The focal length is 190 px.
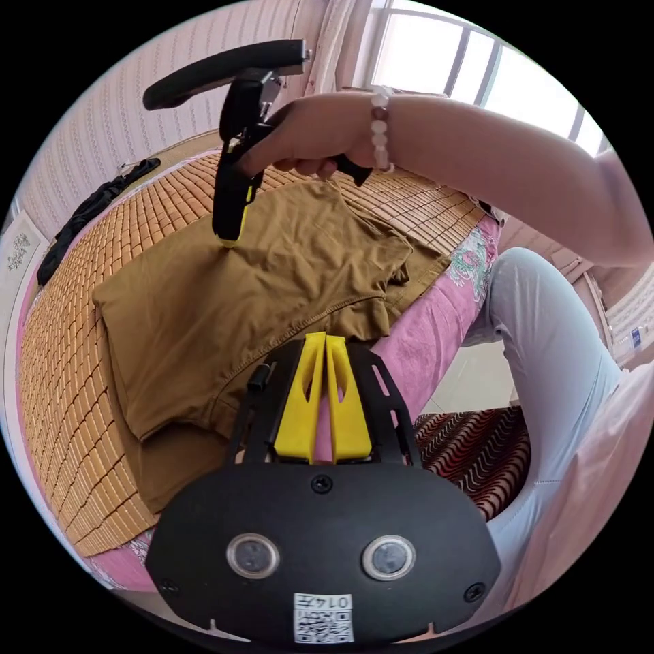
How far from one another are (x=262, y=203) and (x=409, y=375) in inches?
15.99

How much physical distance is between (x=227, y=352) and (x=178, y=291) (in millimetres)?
140

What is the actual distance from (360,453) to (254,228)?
14.10 inches

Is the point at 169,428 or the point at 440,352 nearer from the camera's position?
the point at 169,428

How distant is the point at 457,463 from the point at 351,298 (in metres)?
0.443

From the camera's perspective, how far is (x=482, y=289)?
0.365 meters

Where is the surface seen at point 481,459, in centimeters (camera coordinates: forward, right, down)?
(27.9, 32.5, 26.9)

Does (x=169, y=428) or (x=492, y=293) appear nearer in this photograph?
(x=169, y=428)

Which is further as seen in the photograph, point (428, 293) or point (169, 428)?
point (428, 293)

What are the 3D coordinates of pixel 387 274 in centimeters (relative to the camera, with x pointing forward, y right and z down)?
(26.3, 8.5, -8.6)

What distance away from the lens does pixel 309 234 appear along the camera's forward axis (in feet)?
0.998

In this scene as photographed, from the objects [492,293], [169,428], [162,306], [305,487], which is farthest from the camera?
[492,293]

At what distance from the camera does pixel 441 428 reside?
1.664 feet

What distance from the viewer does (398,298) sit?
0.872 ft

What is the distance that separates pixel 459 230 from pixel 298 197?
428 millimetres

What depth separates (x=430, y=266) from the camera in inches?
12.07

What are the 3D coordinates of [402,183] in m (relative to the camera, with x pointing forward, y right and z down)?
(0.479, 0.234, -0.484)

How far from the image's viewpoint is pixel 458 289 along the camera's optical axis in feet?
1.036

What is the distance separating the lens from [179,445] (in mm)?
155

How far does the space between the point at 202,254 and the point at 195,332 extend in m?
0.149

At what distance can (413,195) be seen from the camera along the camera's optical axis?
1.471 ft

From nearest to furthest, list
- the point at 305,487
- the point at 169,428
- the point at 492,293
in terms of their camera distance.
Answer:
the point at 305,487 < the point at 169,428 < the point at 492,293

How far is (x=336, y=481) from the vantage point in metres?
0.046
